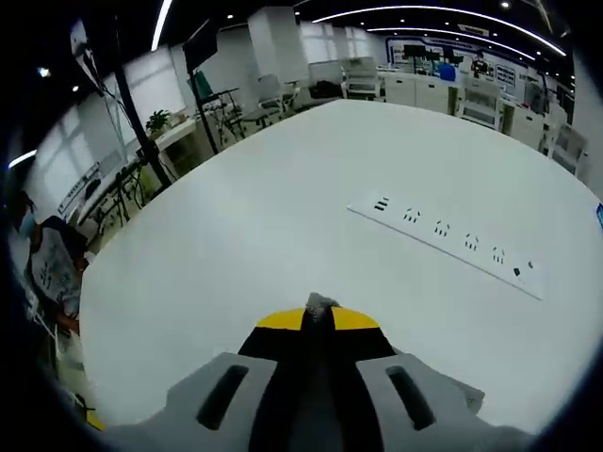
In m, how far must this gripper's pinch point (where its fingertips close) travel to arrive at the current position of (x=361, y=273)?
0.073

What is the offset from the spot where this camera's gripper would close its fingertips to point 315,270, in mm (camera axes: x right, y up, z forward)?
(-8, 4, 75)

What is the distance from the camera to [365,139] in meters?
0.413

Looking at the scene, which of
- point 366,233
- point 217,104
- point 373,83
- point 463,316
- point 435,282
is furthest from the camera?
point 373,83

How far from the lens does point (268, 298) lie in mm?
188

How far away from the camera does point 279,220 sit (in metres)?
0.267

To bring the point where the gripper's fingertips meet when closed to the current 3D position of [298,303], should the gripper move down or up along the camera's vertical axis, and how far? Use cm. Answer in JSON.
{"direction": "down", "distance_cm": 2.4}

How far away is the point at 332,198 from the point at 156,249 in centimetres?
31.4

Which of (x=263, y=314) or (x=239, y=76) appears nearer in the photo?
(x=263, y=314)

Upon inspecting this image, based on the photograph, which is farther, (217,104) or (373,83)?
(373,83)

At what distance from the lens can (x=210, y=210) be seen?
1.048 feet

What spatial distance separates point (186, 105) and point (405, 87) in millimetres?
4042

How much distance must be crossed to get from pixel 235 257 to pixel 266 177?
18.0 cm

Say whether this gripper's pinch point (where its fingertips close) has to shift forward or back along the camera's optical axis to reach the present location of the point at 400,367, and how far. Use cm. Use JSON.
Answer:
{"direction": "back", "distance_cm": 7.5}

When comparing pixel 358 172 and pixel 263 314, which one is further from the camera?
pixel 358 172

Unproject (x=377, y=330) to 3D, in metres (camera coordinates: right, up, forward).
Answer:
(0.031, -0.052, 0.081)

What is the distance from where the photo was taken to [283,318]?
0.092 m

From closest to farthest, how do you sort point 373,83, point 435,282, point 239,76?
point 435,282 < point 373,83 < point 239,76

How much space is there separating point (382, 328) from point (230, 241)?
0.698 feet

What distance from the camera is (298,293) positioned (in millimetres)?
187

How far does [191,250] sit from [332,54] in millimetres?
6006

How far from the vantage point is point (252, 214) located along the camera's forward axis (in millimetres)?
288

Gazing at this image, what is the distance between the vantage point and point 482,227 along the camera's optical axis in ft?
0.629

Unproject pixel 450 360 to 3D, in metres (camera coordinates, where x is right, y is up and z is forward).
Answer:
(0.118, -0.118, 0.106)

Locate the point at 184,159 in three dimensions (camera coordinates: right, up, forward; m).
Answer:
(-2.250, 1.078, 2.889)

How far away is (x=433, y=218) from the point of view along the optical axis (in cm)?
22.0

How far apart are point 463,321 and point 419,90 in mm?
2423
